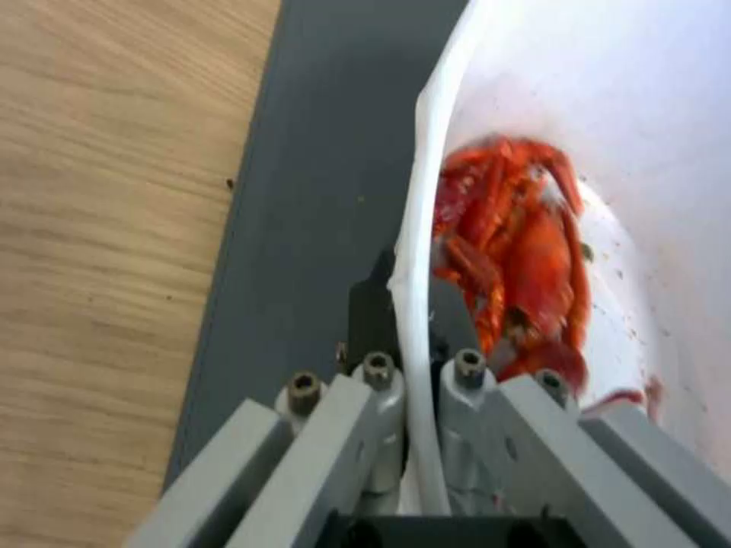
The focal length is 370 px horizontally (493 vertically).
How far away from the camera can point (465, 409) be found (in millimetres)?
94

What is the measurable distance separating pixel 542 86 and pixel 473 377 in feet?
0.47

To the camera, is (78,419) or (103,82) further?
(103,82)

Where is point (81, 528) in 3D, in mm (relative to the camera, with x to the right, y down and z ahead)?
(-98, 66, 126)

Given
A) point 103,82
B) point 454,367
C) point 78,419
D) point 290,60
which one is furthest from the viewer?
point 290,60

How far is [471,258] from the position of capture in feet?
0.56

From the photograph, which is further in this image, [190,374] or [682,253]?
[682,253]

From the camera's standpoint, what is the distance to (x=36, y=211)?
14.5 centimetres

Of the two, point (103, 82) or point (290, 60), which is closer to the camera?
point (103, 82)

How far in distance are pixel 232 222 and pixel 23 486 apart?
100 mm

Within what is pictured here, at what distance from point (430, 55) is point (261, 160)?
4.81 inches

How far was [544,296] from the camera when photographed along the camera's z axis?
0.17 metres

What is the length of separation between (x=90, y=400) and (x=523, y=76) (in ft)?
0.70

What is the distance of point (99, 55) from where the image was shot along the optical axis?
16.7 cm

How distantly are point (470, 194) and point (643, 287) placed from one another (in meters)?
0.13

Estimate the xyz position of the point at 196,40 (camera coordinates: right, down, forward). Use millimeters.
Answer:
(-85, -89, 185)

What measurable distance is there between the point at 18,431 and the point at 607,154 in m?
0.29

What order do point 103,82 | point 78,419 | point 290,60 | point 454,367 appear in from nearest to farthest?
point 454,367, point 78,419, point 103,82, point 290,60

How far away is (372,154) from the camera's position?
0.20 metres

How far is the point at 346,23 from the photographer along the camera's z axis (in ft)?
0.71

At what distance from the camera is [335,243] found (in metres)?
0.18

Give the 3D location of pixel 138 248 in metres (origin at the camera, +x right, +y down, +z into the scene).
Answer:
(-0.095, -0.008, 0.153)

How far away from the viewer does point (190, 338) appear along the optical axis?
0.496 feet
